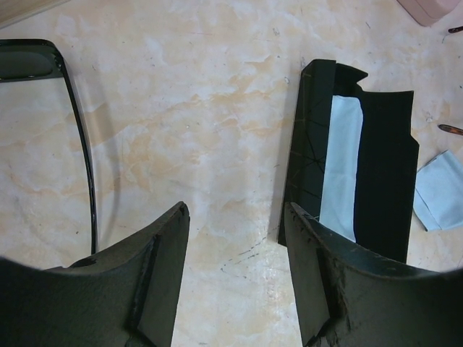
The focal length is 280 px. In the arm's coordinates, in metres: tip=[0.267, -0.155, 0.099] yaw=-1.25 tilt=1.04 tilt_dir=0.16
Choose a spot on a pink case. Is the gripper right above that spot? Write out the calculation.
Pink case: at (427, 12)
Going straight down, the gripper lands at: (211, 212)
Offset right in the picture ≈ 0.221 m
Offset up in the picture ≈ 0.206 m
Picture right, in the arm's axes = (cos(yaw), sin(yaw)) = (cos(-1.25), sin(-1.25)) = (0.315, -0.949)
Picture up, in the arm's axes = (-sin(yaw), cos(yaw)) = (0.949, 0.315)
Move = offset right × picture right + offset up × picture up = 0.221 × (0.315, -0.949) + 0.206 × (0.949, 0.315) = (0.265, -0.145) m
New position = tip + move = (0.267, -0.155) + (0.265, -0.145) = (0.532, -0.300) m
Distance to move = √(0.265² + (-0.145)²) = 0.302 m
Lined up (within 0.02 m)? 0.302 ≥ 0.02, so no
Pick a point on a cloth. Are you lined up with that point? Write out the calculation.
Cloth: at (438, 204)
Going straight down, the gripper lands at: (211, 212)
Offset right in the picture ≈ 0.233 m
Offset up in the picture ≈ 0.008 m
Picture right, in the arm's axes = (cos(yaw), sin(yaw)) = (cos(-1.25), sin(-1.25)) = (0.315, -0.949)
Picture up, in the arm's axes = (-sin(yaw), cos(yaw)) = (0.949, 0.315)
Move = offset right × picture right + offset up × picture up = 0.233 × (0.315, -0.949) + 0.008 × (0.949, 0.315) = (0.081, -0.219) m
New position = tip + move = (0.267, -0.155) + (0.081, -0.219) = (0.348, -0.374) m
Distance to move = √(0.081² + (-0.219)²) = 0.233 m
Lined up (within 0.02 m)? 0.233 ≥ 0.02, so no
